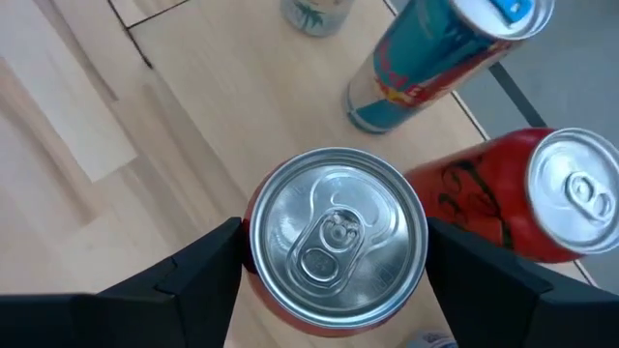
If the photo were rotated 90 degrees clockwise, which would be further right: the soda can at (334, 222) or the white can at (316, 15)?
the white can
An arrow in the image starts at the red can at (523, 188) and ends at the white can at (316, 15). Ignoring vertical movement, which way does it point, right or left?
left
If pixels are streamed from the bottom row upward, does the white can at (316, 15) arrive after the red can at (523, 188)?
yes
Would the white can at (316, 15) need a longer hook than the soda can at (334, 222) to pull it in to the camera?
yes
Reading across the image the way English is read, which one comes earlier, the red can at (523, 188) or the soda can at (334, 222)?
the soda can
